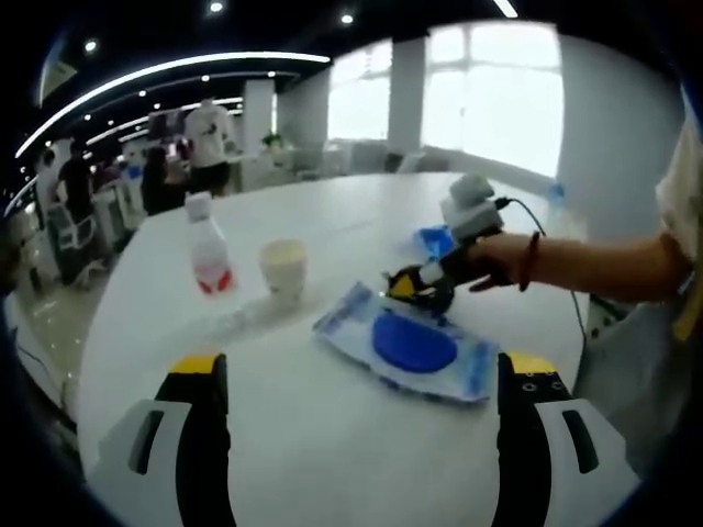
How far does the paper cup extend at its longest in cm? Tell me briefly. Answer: Around 9.5 centimetres long.
